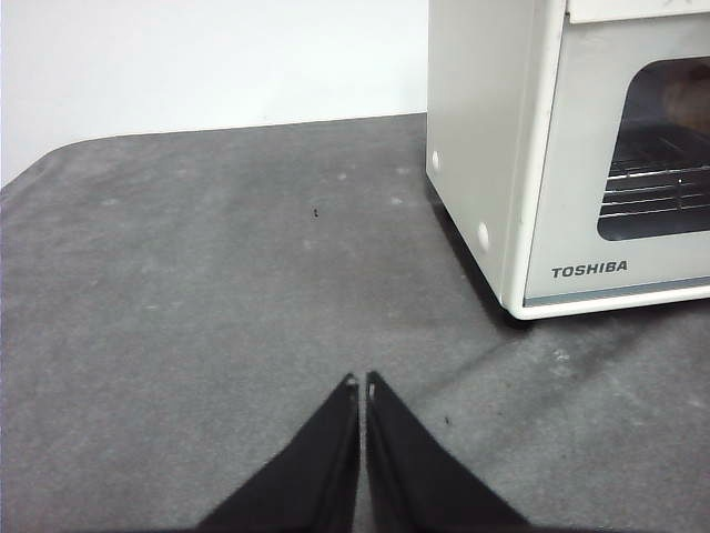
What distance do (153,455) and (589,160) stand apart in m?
0.253

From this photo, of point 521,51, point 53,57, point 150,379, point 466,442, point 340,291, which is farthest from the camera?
point 53,57

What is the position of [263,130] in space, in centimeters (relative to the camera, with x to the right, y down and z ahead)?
(-13.4, -18.4, 67.8)

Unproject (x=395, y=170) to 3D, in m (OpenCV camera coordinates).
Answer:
(0.034, -0.103, 0.537)

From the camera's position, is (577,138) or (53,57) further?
(53,57)

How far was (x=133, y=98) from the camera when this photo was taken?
657 mm

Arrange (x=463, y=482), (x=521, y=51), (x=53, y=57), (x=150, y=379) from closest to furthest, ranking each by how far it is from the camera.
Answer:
(x=463, y=482)
(x=521, y=51)
(x=150, y=379)
(x=53, y=57)

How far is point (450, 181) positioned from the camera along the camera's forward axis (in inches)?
14.56

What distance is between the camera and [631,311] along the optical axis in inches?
12.59

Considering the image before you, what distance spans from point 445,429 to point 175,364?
16.4cm

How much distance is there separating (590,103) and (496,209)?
0.244 ft

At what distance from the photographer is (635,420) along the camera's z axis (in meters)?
0.251

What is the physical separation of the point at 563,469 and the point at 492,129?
171 millimetres

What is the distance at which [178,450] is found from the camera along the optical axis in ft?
0.828

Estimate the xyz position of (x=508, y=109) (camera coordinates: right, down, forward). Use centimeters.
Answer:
(7.0, -7.6, 24.2)

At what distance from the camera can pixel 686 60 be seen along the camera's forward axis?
0.214 meters

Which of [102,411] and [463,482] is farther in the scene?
[102,411]

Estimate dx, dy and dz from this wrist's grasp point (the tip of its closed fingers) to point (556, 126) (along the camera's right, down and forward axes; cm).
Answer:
(8.5, -8.9, 8.9)

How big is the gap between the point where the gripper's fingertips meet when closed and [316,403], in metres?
0.149

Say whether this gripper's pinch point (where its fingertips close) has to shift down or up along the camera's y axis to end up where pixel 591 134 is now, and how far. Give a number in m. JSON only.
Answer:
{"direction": "up", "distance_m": 0.086}

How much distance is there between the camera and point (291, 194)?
19.81 inches

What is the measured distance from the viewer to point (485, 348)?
300 millimetres

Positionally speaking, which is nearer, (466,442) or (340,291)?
(466,442)

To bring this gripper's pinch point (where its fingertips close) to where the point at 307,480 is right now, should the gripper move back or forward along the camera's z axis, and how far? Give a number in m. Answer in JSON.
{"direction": "back", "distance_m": 0.058}

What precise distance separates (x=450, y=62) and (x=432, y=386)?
0.692 feet

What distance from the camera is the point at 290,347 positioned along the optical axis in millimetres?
312

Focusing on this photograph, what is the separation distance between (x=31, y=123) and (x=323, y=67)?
0.388 meters
